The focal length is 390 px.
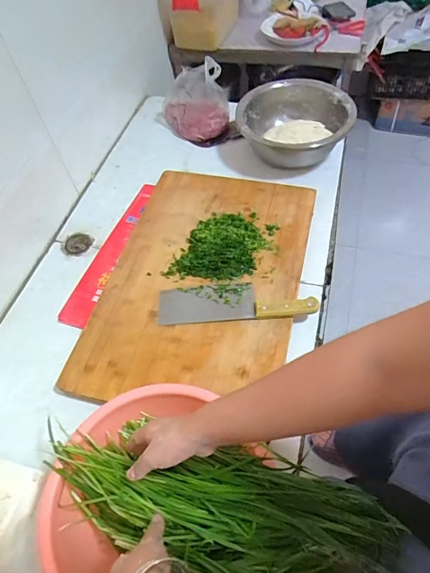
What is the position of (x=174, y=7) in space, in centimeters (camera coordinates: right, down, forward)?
(-13.1, -89.5, 126.5)

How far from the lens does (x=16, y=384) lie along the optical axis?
2.320 feet

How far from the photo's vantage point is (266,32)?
1.32 m

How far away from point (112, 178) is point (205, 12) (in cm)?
67.9

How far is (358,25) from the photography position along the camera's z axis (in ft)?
4.32

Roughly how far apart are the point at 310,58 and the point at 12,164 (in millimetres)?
979

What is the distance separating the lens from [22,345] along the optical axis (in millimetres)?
750

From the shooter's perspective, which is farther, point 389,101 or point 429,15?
point 389,101

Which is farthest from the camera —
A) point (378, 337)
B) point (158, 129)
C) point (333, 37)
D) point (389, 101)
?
point (389, 101)

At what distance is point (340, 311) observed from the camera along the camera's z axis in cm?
149.8

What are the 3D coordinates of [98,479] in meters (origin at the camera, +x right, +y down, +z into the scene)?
(-0.151, 0.251, 0.511)

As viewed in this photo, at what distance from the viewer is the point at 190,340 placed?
0.70 metres

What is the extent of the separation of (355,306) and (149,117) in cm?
99.2

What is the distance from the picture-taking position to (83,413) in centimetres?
67.0

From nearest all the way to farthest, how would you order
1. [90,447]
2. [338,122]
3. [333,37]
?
[90,447], [338,122], [333,37]

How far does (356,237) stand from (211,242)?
1124 mm

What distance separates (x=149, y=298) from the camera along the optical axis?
0.76 metres

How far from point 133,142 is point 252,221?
0.47 metres

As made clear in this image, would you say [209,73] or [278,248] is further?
[209,73]

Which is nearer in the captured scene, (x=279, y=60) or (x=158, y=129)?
(x=158, y=129)

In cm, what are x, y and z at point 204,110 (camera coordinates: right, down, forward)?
(-2.9, -49.4, 110.7)

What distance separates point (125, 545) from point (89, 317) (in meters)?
0.40

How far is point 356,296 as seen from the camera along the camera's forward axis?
5.065 ft
